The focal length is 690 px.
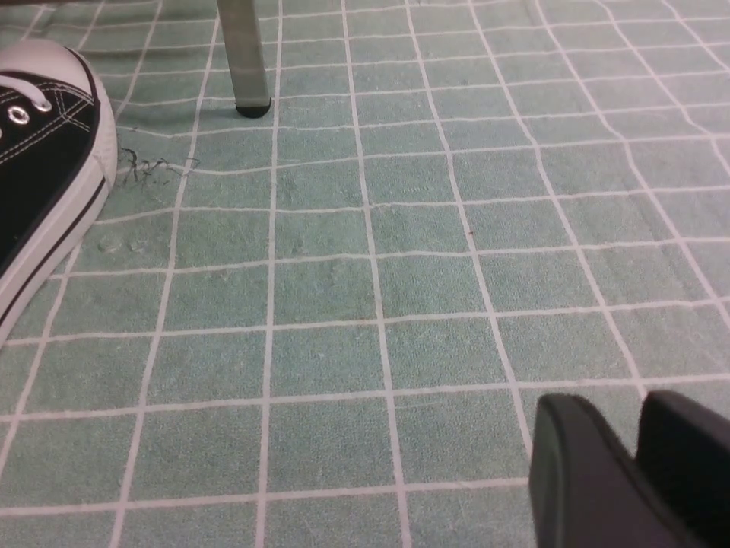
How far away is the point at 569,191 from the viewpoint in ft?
1.165

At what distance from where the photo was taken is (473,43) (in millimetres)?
473

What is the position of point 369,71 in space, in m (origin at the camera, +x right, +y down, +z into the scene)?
(0.003, -0.130, 0.448)

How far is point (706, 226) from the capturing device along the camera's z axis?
0.334m

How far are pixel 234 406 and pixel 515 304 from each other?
12.6 cm

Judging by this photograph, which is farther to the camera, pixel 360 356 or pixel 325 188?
pixel 325 188

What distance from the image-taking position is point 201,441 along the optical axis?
0.825 ft

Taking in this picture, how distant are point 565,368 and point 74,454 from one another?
0.619ft

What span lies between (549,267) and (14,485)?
233 mm

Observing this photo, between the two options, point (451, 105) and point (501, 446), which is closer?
point (501, 446)

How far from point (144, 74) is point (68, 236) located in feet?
0.568

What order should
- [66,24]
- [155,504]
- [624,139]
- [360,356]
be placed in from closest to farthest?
[155,504]
[360,356]
[624,139]
[66,24]

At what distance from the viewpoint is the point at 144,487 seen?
0.782 ft

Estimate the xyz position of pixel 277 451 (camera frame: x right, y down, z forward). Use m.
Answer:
(-0.032, 0.064, 0.248)

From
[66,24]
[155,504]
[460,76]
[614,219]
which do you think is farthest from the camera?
[66,24]

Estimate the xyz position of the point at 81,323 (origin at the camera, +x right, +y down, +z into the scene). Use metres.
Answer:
(-0.122, 0.021, 0.293)

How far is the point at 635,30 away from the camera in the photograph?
48.2cm

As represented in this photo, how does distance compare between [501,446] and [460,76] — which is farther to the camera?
[460,76]

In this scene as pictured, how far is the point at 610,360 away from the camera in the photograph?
276 mm

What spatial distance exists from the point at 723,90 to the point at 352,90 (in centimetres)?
22.1

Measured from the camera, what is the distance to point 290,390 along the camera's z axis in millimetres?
267

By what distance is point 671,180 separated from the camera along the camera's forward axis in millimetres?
359
